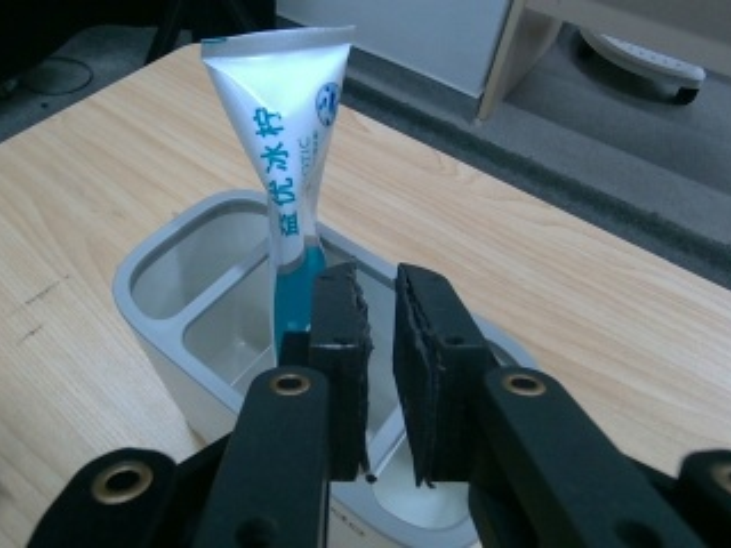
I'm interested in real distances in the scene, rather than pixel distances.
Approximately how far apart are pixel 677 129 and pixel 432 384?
175.5cm

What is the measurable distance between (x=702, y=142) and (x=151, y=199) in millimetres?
1628

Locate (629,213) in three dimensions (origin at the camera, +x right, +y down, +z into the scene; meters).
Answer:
(0.656, -0.151, 1.280)

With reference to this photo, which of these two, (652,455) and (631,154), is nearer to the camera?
(652,455)

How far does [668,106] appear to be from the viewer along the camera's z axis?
1588mm

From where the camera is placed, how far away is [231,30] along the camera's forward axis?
133.9 centimetres

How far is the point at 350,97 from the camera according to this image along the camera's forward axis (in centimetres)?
150.7

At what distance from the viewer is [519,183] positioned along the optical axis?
131.2 centimetres

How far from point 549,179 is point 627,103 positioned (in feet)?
1.605

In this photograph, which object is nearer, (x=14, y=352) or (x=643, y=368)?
(x=14, y=352)

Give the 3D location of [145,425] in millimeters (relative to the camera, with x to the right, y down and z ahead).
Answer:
(-115, 79, 250)

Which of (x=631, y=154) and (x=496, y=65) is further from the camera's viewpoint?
(x=631, y=154)

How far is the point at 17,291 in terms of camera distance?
0.950 feet

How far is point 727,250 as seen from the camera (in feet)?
4.059

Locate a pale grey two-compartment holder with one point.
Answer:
[156,313]

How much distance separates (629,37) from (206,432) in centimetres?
127.0

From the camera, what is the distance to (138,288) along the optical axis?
0.179 m

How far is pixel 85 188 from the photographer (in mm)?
347
